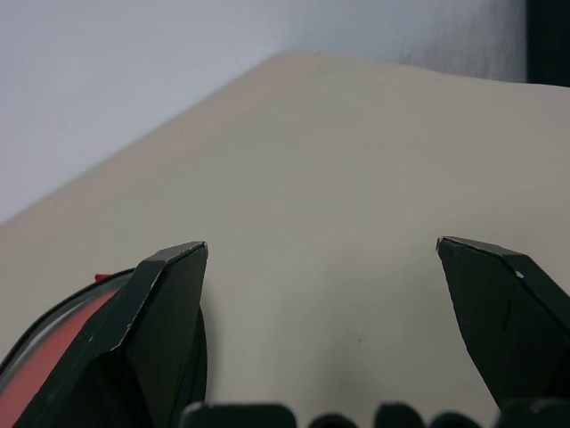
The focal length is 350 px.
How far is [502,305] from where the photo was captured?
7.3 centimetres

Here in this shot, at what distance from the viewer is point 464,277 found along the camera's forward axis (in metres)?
0.089

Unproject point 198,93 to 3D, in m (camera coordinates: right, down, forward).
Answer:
(-0.151, -0.222, 0.645)

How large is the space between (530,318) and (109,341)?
76mm

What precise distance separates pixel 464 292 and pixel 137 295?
7.7 centimetres

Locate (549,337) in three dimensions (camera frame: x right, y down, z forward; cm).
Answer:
(4.7, 2.2, 6.1)

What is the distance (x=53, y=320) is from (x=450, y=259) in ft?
1.040

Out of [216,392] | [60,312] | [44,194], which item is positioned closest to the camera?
[216,392]

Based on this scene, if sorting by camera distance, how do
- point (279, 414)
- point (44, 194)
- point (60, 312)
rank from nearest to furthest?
1. point (279, 414)
2. point (60, 312)
3. point (44, 194)

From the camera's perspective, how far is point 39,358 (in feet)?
0.894

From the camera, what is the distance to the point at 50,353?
27.2cm

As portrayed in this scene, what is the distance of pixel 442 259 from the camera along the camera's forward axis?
101 mm

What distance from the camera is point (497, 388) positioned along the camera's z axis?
0.074 meters

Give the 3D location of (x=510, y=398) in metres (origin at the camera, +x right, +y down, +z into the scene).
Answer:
(0.046, 0.037, 0.070)

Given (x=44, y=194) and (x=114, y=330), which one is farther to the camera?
(x=44, y=194)

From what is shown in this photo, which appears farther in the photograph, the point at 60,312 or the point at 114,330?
the point at 60,312

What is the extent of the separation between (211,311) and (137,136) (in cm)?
49.0

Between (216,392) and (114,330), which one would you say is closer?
(114,330)

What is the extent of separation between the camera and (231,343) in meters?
0.218

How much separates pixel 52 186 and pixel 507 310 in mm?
709

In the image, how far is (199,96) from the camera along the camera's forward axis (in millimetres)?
647

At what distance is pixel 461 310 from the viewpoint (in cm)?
8.9
